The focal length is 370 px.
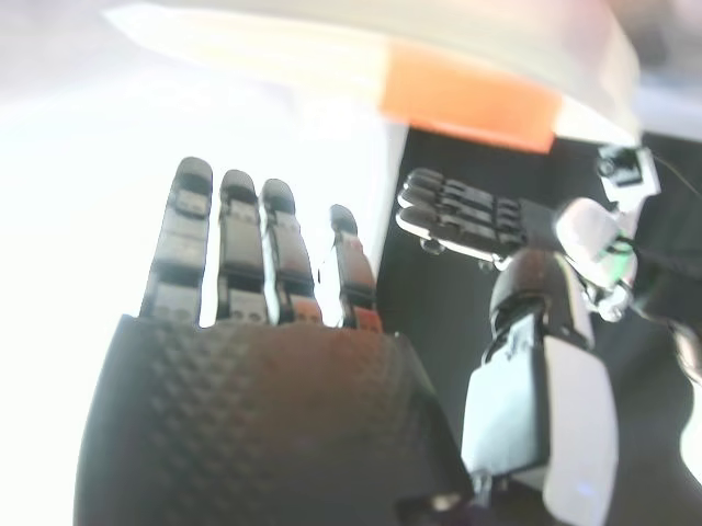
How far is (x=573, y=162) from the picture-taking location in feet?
2.59

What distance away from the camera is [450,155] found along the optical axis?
2.721 feet

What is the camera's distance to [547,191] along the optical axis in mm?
800
